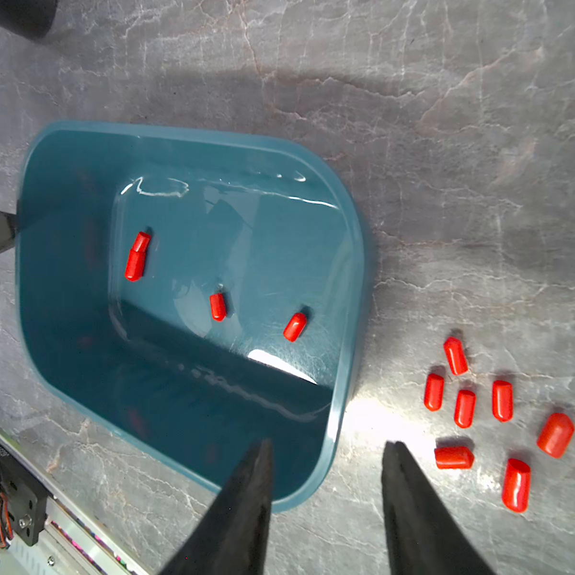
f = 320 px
Question: distance from fingertips to the box at (70,249)?
Answer: The box at (70,249) is 25.2 cm away.

